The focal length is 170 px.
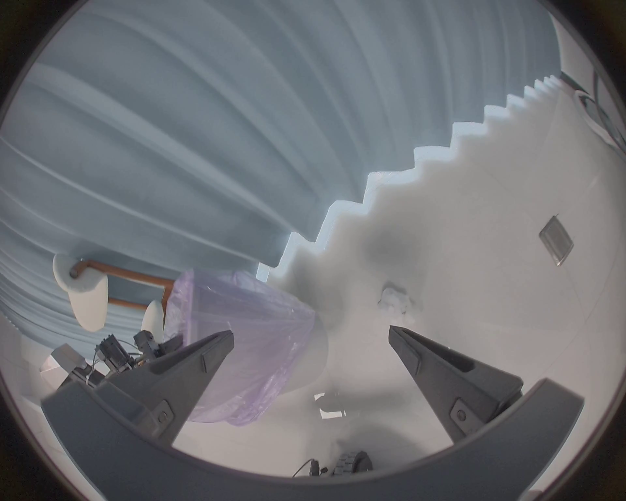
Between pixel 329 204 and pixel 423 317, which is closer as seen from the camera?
pixel 423 317

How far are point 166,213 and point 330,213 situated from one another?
1.839 feet

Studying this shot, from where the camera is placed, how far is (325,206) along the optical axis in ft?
2.078

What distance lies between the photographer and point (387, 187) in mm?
568

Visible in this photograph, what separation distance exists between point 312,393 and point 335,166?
29.93 inches

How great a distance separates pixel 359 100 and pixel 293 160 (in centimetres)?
24.0

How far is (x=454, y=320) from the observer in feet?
1.153

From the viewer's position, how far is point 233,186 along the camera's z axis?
382mm

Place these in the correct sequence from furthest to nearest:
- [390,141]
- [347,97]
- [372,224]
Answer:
[372,224] > [390,141] > [347,97]

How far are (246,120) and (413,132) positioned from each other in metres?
0.507

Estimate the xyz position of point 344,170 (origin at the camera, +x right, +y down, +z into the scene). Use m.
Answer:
(0.098, -0.243, 0.477)

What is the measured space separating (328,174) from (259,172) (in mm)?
208

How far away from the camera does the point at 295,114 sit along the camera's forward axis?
314mm

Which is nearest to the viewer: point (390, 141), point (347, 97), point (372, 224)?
point (347, 97)

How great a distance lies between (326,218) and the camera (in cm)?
67.6

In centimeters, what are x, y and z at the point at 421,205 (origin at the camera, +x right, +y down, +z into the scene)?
(35.5, -14.9, 48.1)

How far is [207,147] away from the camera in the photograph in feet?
0.981

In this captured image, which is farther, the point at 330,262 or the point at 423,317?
the point at 330,262

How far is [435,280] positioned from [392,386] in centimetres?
33.2

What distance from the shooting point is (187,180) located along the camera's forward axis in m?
0.364

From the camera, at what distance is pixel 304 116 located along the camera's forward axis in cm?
31.8

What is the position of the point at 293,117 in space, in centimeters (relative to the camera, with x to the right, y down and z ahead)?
(-4.1, -30.1, 32.0)
